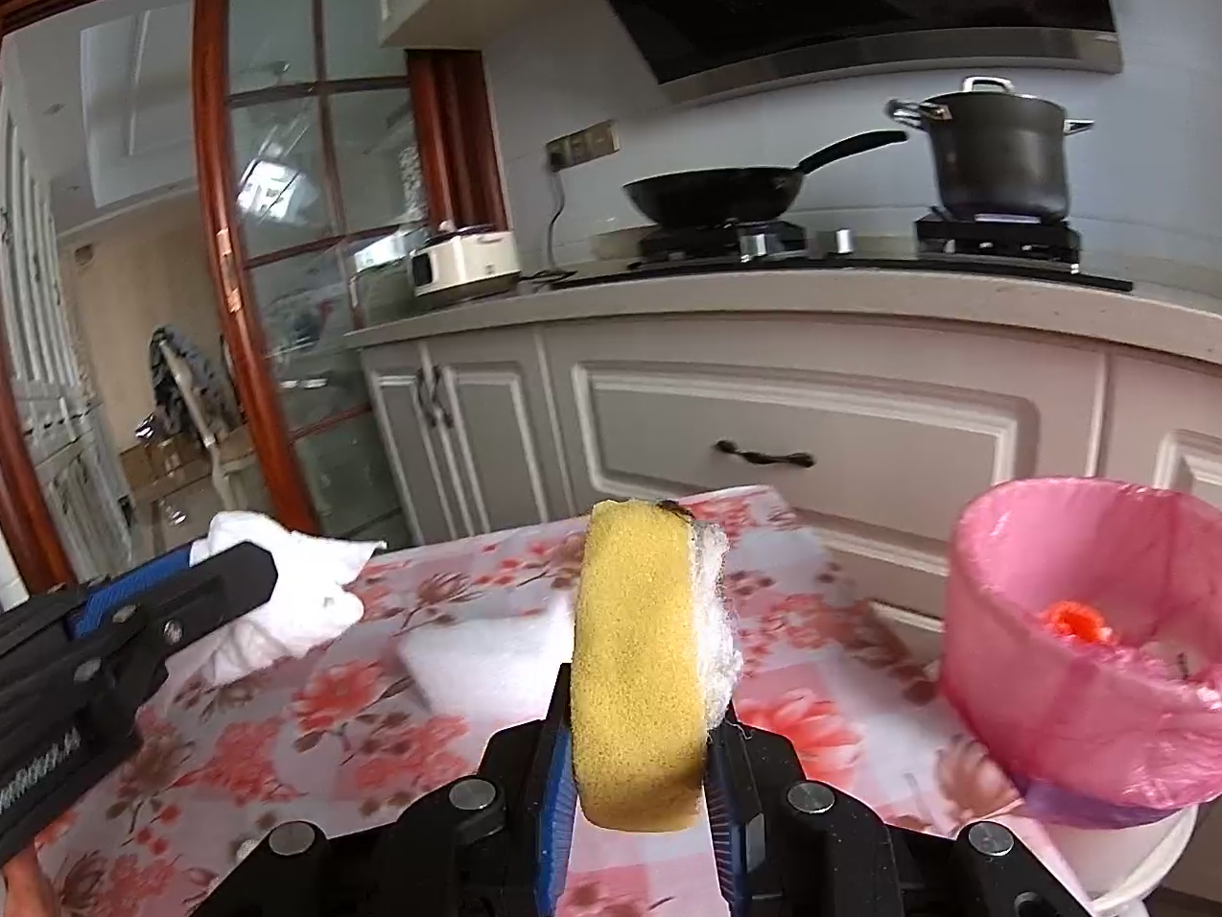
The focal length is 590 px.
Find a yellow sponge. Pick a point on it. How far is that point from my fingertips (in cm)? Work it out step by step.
Where the fingertips would meet: at (641, 703), depth: about 12.9 cm
Yellow sponge: at (635, 683), depth: about 9.9 cm
Ahead = object depth - fingertip depth = 9.9 - 12.9 = -3.0 cm
Right of the fingertips: about -0.1 cm
Down from the fingertips: about -1.2 cm
Straight-line distance = sqrt(ahead^2 + right^2 + down^2) = sqrt((-3.0)^2 + (-0.1)^2 + (-1.2)^2) = 3.2 cm
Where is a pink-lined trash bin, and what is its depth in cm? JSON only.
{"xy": [1120, 735], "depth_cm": 18.5}
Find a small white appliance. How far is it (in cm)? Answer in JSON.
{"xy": [465, 263], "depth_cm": 130.1}
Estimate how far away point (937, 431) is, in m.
0.514
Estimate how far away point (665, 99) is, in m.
1.069
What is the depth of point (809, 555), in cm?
44.0
